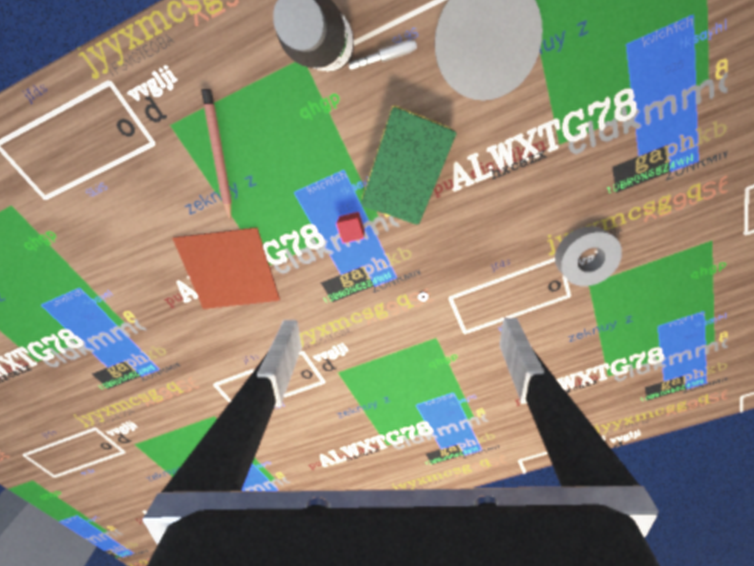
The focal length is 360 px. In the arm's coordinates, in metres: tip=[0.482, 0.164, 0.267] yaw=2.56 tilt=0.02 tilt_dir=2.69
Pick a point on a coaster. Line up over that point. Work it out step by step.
Coaster: pixel (488, 37)
Where the gripper would land: (394, 185)
Gap right in the picture ≈ 0.087 m
Gap up in the picture ≈ 0.126 m
Picture right, in the arm's axes = (cos(yaw), sin(yaw)) = (cos(2.56), sin(2.56)) = (-0.836, 0.549)
Picture up, in the arm's axes = (-sin(yaw), cos(yaw)) = (-0.549, -0.836)
Move = gap right × picture right + gap up × picture up = 0.087 × (-0.836, 0.549) + 0.126 × (-0.549, -0.836) = (-0.142, -0.058) m
Target = tip + move = (0.482, 0.164) + (-0.142, -0.058) = (0.340, 0.106) m
Length of the move = √((-0.142)² + (-0.058)²) = 0.153 m
Lined up before moving (within 0.02 m)? 0.153 ≥ 0.02, so no
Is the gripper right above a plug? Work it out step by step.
Plug: pixel (385, 54)
Where the gripper would land: (394, 185)
Gap right in the picture ≈ -0.006 m
Gap up in the picture ≈ 0.112 m
Picture right, in the arm's axes = (cos(yaw), sin(yaw)) = (cos(2.56), sin(2.56)) = (-0.836, 0.549)
Picture up, in the arm's axes = (-sin(yaw), cos(yaw)) = (-0.549, -0.836)
Move = gap right × picture right + gap up × picture up = -0.006 × (-0.836, 0.549) + 0.112 × (-0.549, -0.836) = (-0.056, -0.097) m
Target = tip + move = (0.482, 0.164) + (-0.056, -0.097) = (0.426, 0.067) m
Length of the move = √((-0.056)² + (-0.097)²) = 0.112 m
Lined up (within 0.02 m)? 0.112 ≥ 0.02, so no
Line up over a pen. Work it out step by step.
Pen: pixel (216, 149)
Where the gripper would land: (394, 185)
Gap right in the picture ≈ -0.174 m
Gap up in the picture ≈ 0.032 m
Picture right, in the arm's axes = (cos(yaw), sin(yaw)) = (cos(2.56), sin(2.56)) = (-0.836, 0.549)
Picture up, in the arm's axes = (-sin(yaw), cos(yaw)) = (-0.549, -0.836)
Move = gap right × picture right + gap up × picture up = -0.174 × (-0.836, 0.549) + 0.032 × (-0.549, -0.836) = (0.128, -0.122) m
Target = tip + move = (0.482, 0.164) + (0.128, -0.122) = (0.610, 0.042) m
Length of the move = √(0.128² + (-0.122)²) = 0.177 m
Lined up before moving (within 0.02 m)? 0.177 ≥ 0.02, so no
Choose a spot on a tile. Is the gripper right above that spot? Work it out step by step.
Tile: pixel (227, 267)
Where the gripper would land: (394, 185)
Gap right in the picture ≈ -0.195 m
Gap up in the picture ≈ -0.102 m
Picture right, in the arm's axes = (cos(yaw), sin(yaw)) = (cos(2.56), sin(2.56)) = (-0.836, 0.549)
Picture up, in the arm's axes = (-sin(yaw), cos(yaw)) = (-0.549, -0.836)
Move = gap right × picture right + gap up × picture up = -0.195 × (-0.836, 0.549) + (-0.102) × (-0.549, -0.836) = (0.219, -0.022) m
Target = tip + move = (0.482, 0.164) + (0.219, -0.022) = (0.701, 0.142) m
Length of the move = √(0.219² + (-0.022)²) = 0.220 m
Lined up (within 0.02 m)? 0.220 ≥ 0.02, so no
